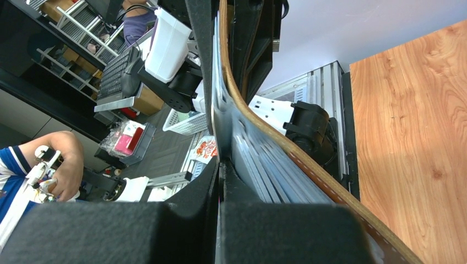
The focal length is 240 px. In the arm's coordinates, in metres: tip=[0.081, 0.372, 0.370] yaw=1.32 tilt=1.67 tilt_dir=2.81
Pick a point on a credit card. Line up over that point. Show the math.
Credit card: at (216, 110)
Spot straight below the gripper: below the picture
Error right in the picture: about 0.023 m
Error up in the picture: about -0.002 m
Picture right, in the arm's axes = (cos(yaw), sin(yaw)) = (cos(1.32), sin(1.32)) = (0.248, 0.969)
Picture up, in the arm's axes = (-sin(yaw), cos(yaw)) = (-0.969, 0.248)
Move = error right * picture right + error up * picture up = 0.023 * (0.248, 0.969) + (-0.002) * (-0.969, 0.248) = (0.008, 0.022) m
New position = tip + move = (0.081, 0.372) + (0.008, 0.022) = (0.089, 0.394) m
Length of the move = sqrt(0.008^2 + 0.022^2) = 0.023 m
Lined up before moving (within 0.02 m)? 0.023 >= 0.02, so no
